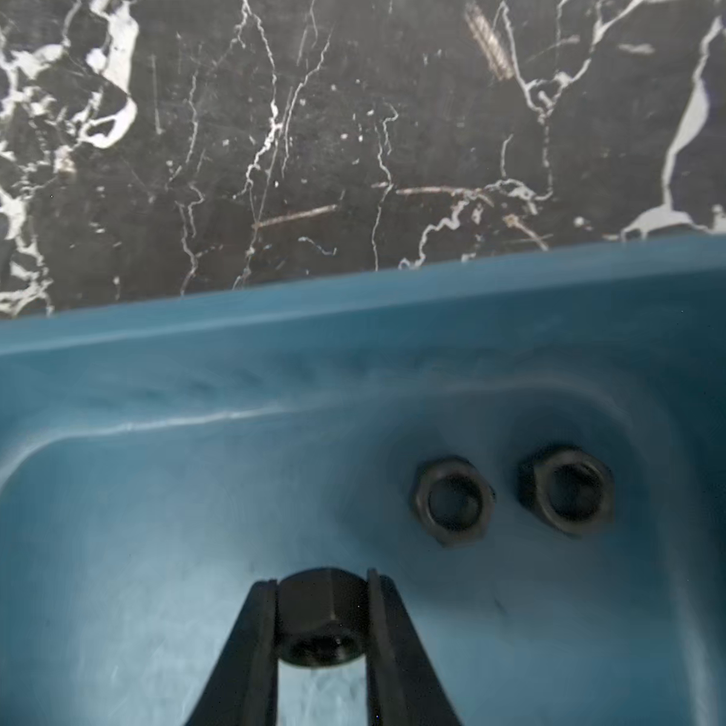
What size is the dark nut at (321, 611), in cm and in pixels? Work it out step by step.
True size: about 2.1 cm
Edge pixels: (321, 568), (321, 667)
Apparent size = 667 - 568 = 99 px
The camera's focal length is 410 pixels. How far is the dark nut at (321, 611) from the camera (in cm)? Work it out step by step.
Distance = focal length * true size / apparent size = 410 * 2.1 / 99 = 8.7 cm
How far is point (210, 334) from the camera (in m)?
0.071
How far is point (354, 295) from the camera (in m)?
0.066
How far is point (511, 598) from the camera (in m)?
0.119
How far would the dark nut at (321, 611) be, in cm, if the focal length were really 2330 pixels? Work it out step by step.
Distance = focal length * true size / apparent size = 2330 * 2.1 / 99 = 49.4 cm
